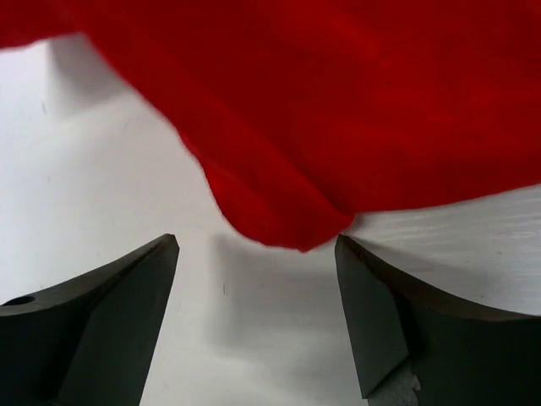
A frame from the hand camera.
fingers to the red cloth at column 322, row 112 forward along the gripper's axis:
3.8 cm
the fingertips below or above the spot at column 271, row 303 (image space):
above
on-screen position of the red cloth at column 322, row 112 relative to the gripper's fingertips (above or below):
above
